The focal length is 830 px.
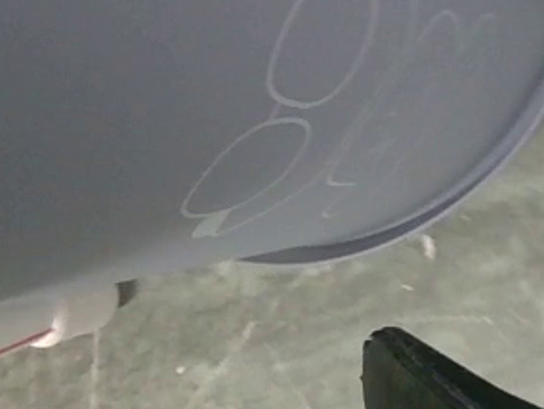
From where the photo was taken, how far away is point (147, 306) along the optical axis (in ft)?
1.250

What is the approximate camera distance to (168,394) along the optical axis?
382 millimetres

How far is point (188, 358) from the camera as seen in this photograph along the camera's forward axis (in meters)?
0.375

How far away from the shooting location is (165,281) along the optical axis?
376 millimetres

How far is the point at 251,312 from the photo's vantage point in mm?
359

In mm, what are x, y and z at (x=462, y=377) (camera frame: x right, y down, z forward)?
(25, 23, 114)

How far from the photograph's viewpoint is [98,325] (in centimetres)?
37.0

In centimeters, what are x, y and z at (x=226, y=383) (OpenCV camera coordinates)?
(-2.1, 8.0, 36.8)

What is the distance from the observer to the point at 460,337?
1.052 ft

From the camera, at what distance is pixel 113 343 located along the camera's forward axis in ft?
1.289

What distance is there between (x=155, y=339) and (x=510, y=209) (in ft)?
0.554

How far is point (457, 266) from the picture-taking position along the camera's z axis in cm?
31.8

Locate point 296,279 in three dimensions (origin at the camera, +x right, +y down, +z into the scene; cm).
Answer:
(0.9, 3.2, 34.8)
